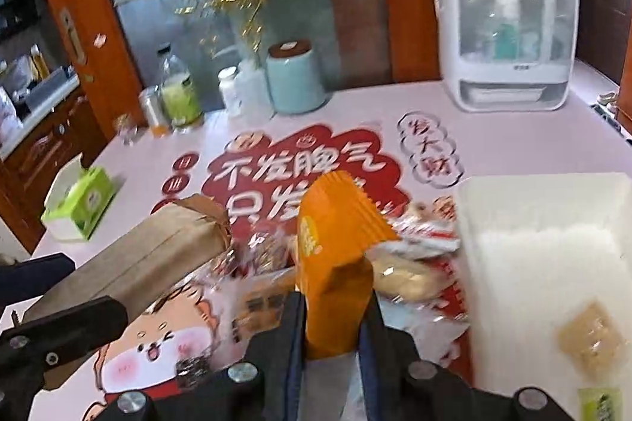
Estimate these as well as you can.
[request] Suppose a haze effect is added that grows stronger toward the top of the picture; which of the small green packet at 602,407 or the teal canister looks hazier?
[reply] the teal canister
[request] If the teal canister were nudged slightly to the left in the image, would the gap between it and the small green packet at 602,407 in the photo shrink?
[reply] no
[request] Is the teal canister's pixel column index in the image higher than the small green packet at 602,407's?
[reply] no
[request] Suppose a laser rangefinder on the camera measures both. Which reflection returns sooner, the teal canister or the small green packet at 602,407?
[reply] the small green packet
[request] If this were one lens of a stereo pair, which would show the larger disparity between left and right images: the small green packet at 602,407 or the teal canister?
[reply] the small green packet
